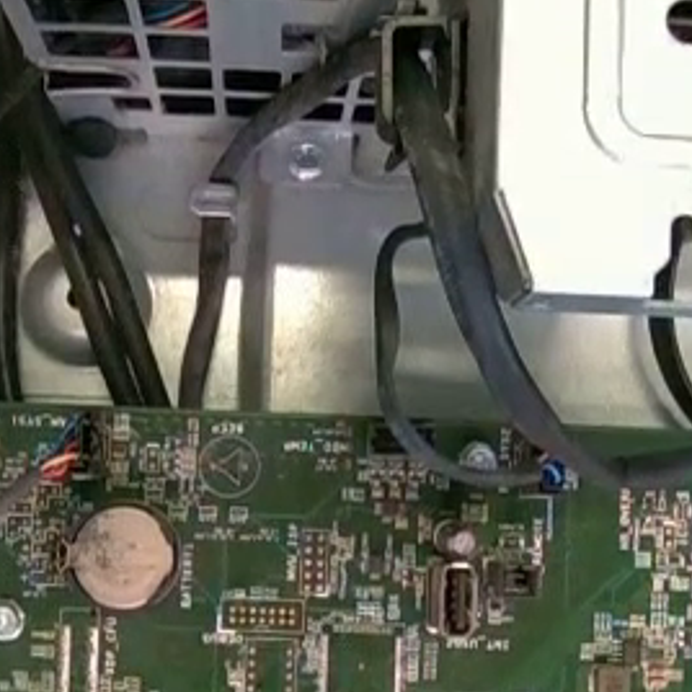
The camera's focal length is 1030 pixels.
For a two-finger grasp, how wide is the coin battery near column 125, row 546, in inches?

approx. 0.8 in

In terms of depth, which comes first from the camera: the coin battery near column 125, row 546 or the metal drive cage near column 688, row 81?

the metal drive cage

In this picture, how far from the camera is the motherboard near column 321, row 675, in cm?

approx. 20.8 cm

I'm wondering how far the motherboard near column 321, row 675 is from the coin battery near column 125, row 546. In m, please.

approx. 0.048 m

